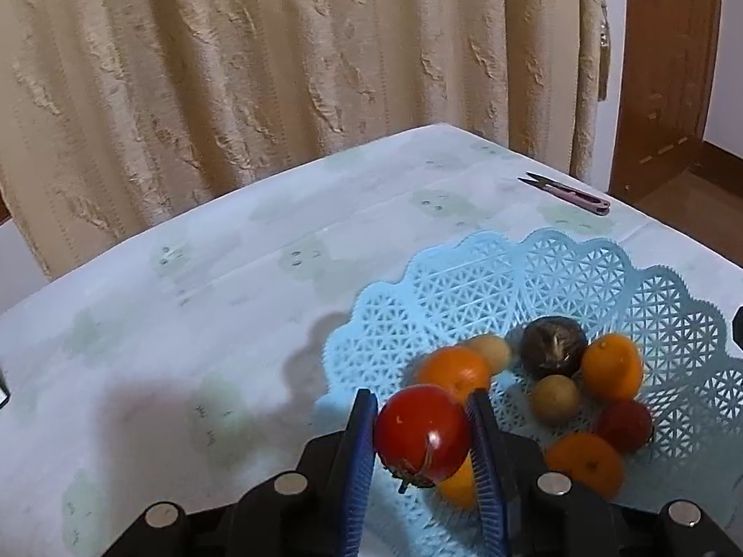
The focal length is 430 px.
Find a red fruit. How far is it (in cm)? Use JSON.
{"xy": [420, 437], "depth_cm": 10.1}
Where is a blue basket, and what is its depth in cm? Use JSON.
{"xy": [490, 282], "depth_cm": 26.8}
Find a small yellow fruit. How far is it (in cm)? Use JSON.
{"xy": [553, 399], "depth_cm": 20.8}
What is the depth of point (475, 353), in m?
0.224
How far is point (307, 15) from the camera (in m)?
0.500
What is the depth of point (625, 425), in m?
0.191
